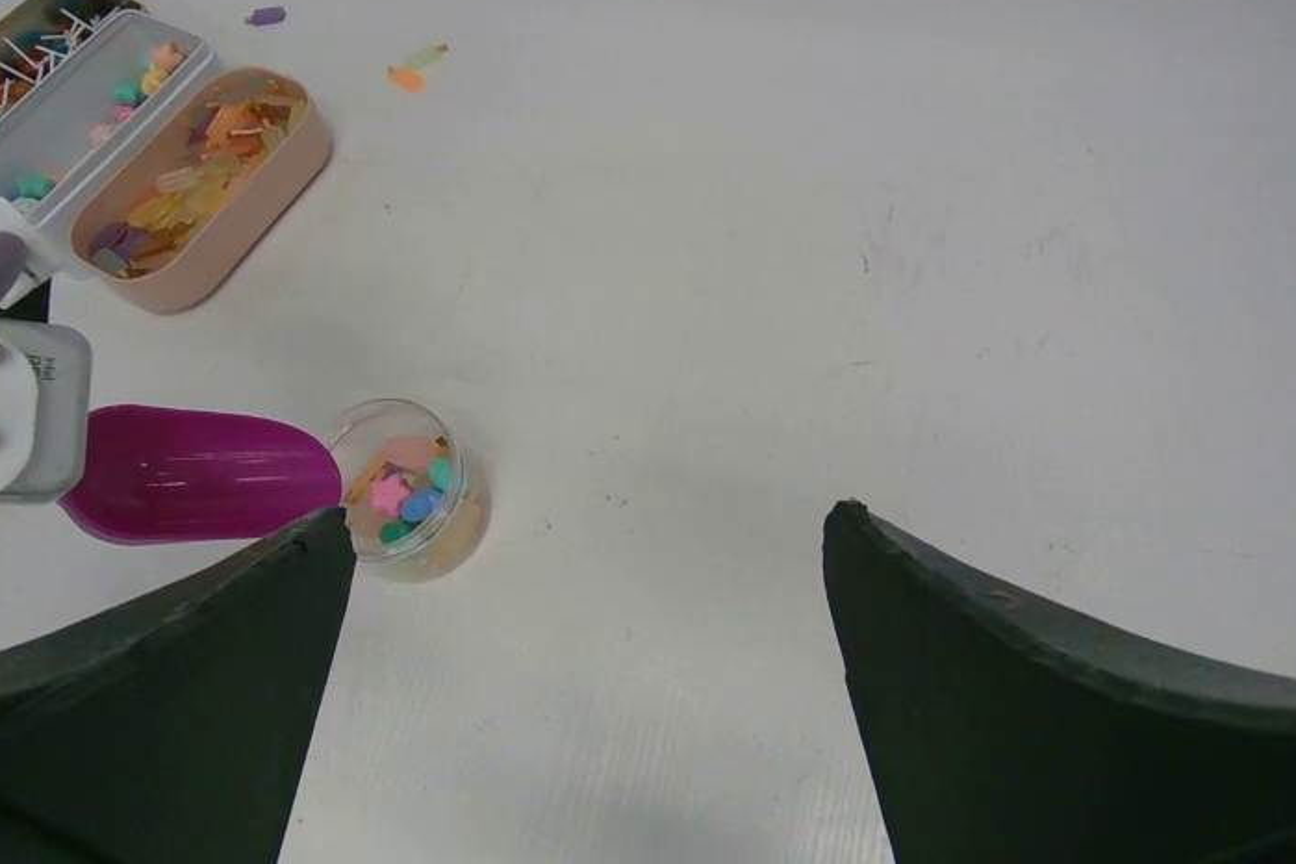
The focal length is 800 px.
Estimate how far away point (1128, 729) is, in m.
0.064
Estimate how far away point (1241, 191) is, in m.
0.457
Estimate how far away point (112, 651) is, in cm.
8.0
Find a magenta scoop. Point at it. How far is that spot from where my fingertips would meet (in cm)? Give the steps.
Where the fingertips would meet: at (583, 521), depth ≈ 14.9 cm
Magenta scoop: at (193, 475), depth ≈ 34.8 cm
Forward = object depth - fingertip depth = 34.8 - 14.9 = 19.9 cm
Right of the fingertips ≈ -17.2 cm
Down from the fingertips ≈ 0.4 cm
Total distance = √(forward² + right² + down²) = √(19.9² + (-17.2)² + 0.4²) = 26.3 cm
